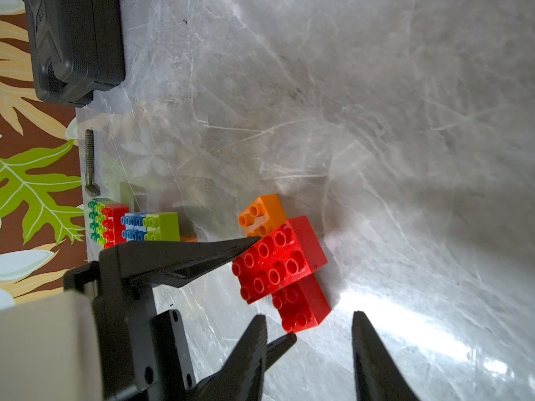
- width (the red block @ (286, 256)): 1.2 in
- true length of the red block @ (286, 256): 2.4 in
